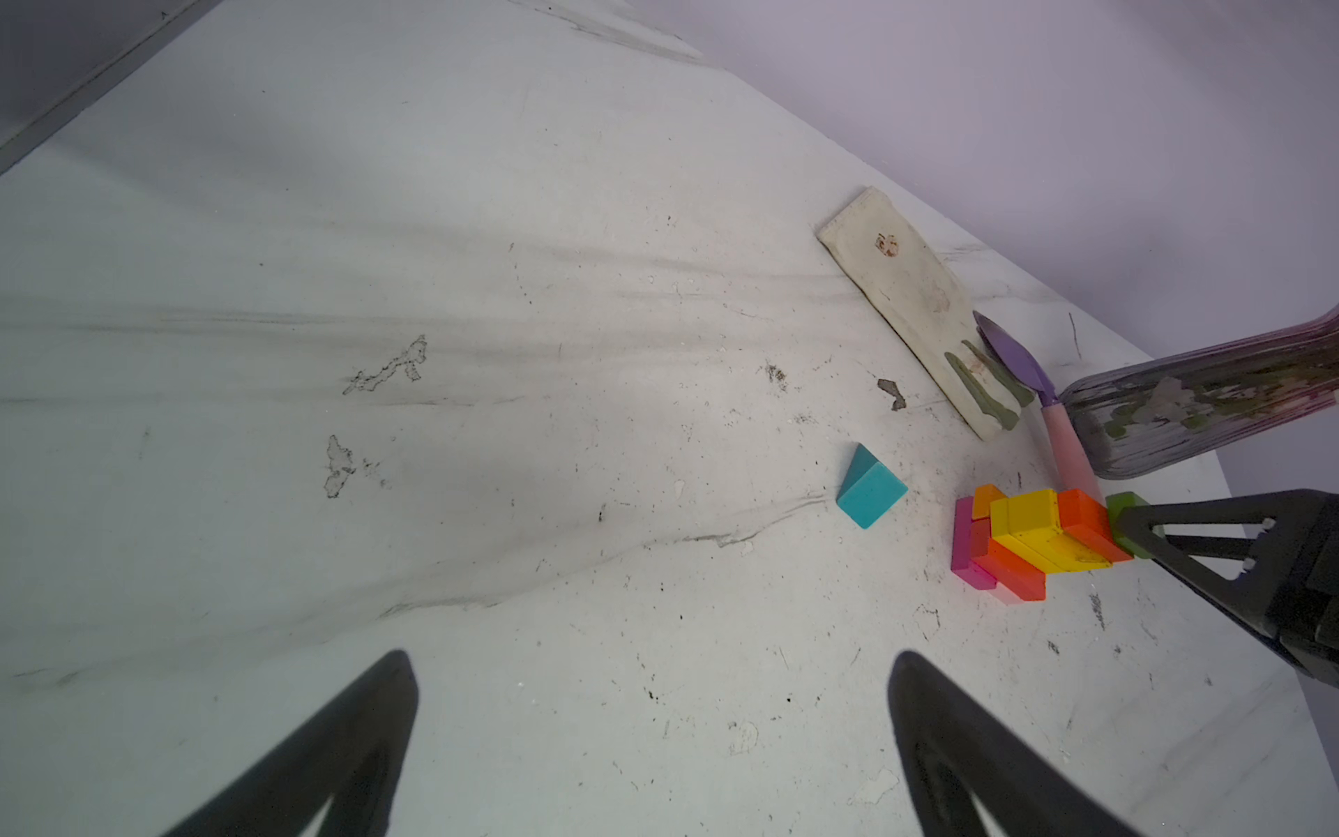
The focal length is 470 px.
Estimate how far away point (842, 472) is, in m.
0.35
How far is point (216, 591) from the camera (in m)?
0.19
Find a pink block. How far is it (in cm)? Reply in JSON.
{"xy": [969, 570], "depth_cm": 34.7}
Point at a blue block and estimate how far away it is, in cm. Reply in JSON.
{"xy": [872, 489], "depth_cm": 33.0}
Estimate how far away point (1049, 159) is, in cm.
50.5
